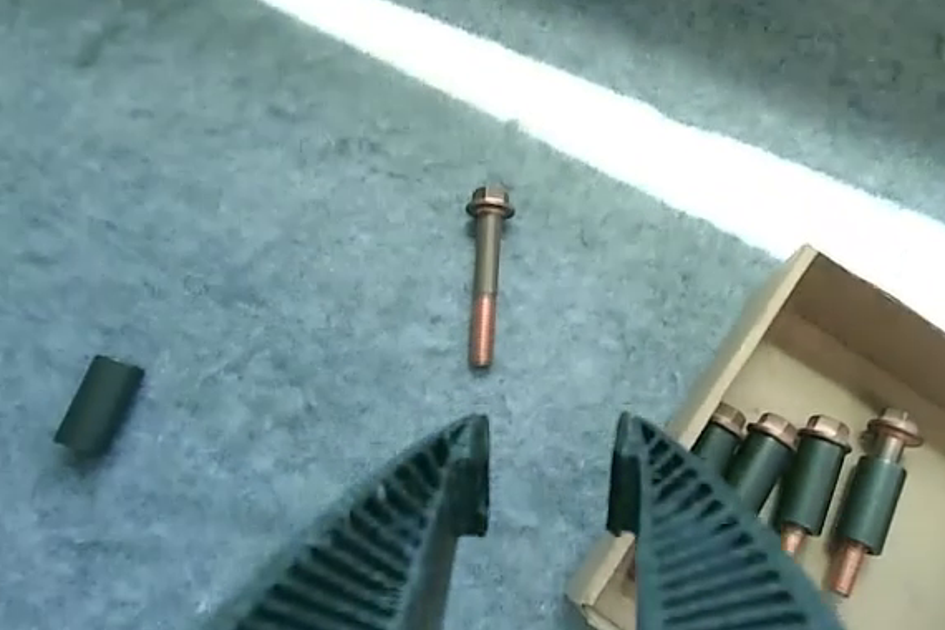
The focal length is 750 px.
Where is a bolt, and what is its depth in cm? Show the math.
Location: (486, 274)
Edge pixels: (489, 186), (489, 367)
Size in pixels = 367 - 186 = 181 px
Physical size ≈ 7.4 cm
Depth = focal length * physical size / size in pixels = 750 * 7.4 / 181 = 30.7 cm
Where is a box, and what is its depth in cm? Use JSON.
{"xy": [927, 357], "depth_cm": 28.7}
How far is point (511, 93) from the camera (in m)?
0.341
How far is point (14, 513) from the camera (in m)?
0.266
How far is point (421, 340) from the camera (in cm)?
29.9
